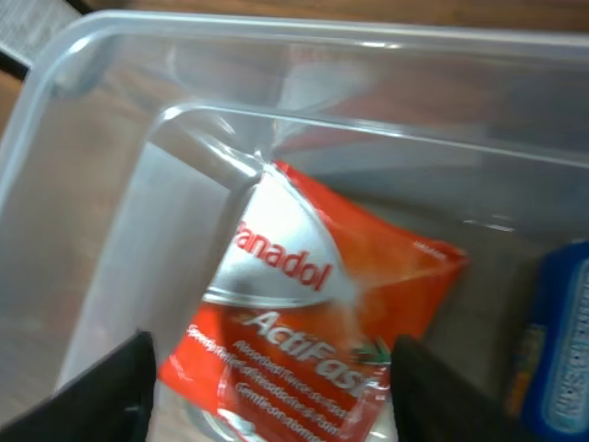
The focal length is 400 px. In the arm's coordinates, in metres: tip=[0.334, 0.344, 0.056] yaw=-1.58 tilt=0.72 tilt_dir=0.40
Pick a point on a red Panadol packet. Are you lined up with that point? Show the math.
Red Panadol packet: at (331, 283)
Going straight down, the gripper lands at: (291, 358)
Gap right in the picture ≈ 0.011 m
Gap up in the picture ≈ 0.020 m
Picture right, in the arm's axes = (cos(yaw), sin(yaw)) = (cos(-1.58), sin(-1.58)) = (-0.009, -1.000)
Picture up, in the arm's axes = (-sin(yaw), cos(yaw)) = (1.000, -0.009)
Move = gap right × picture right + gap up × picture up = 0.011 × (-0.009, -1.000) + 0.020 × (1.000, -0.009) = (0.020, -0.011) m
New position = tip + move = (0.334, 0.344) + (0.020, -0.011) = (0.354, 0.333) m
Distance to move = √(0.020² + (-0.011)²) = 0.023 m
Lined up (within 0.02 m)? 0.023 ≥ 0.02, so no
